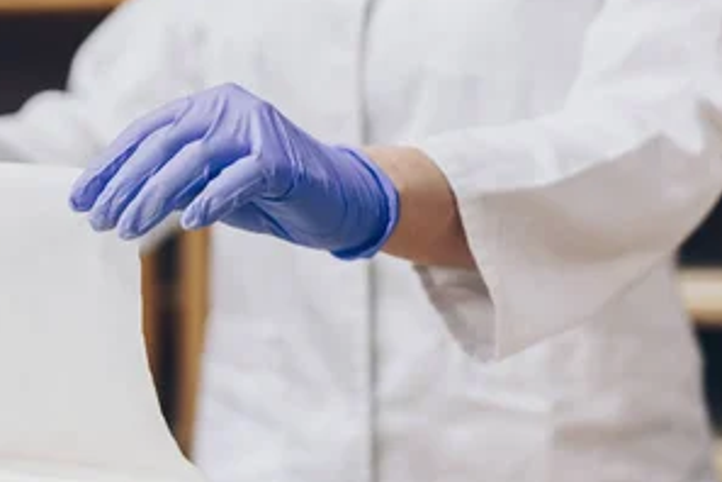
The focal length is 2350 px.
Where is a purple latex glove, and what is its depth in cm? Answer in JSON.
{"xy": [239, 176], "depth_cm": 127.1}
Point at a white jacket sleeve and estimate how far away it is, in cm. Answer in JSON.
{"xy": [633, 103], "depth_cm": 154.9}
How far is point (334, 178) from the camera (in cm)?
133.5
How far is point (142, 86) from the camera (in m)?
2.03
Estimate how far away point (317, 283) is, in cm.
188.6
